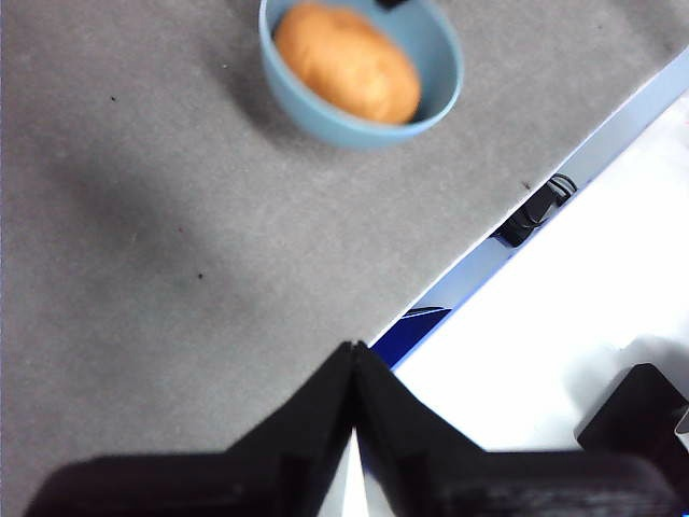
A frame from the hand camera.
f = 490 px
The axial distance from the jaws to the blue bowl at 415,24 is 0.280 metres.
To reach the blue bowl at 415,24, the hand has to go right.
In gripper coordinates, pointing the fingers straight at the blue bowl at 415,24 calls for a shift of 0.043 metres right and 0.105 metres up.
